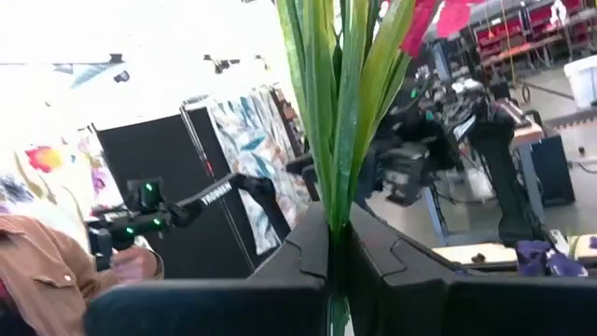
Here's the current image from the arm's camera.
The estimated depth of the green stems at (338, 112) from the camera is 0.3 feet.
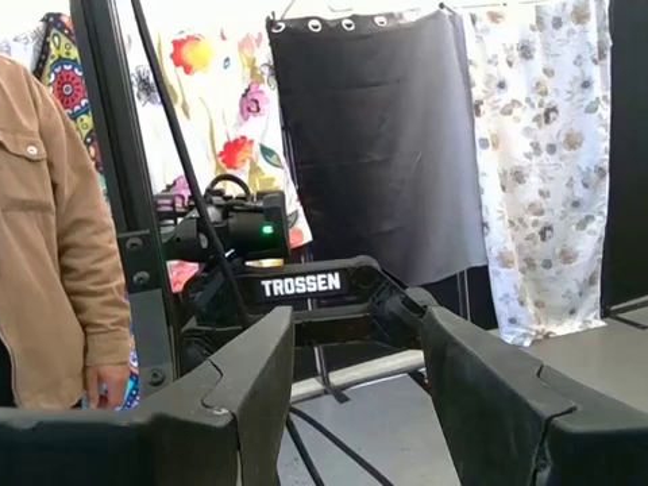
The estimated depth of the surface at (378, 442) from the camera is 5.9 feet.
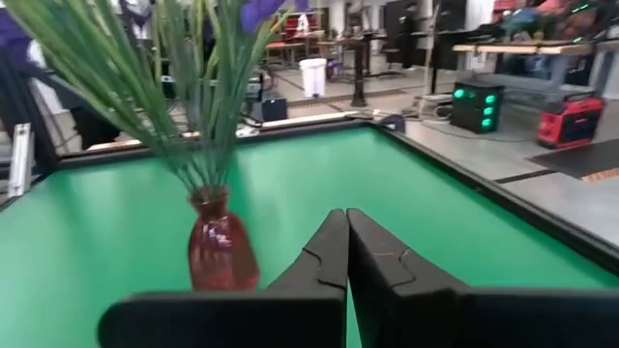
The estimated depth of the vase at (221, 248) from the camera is 0.9 feet.
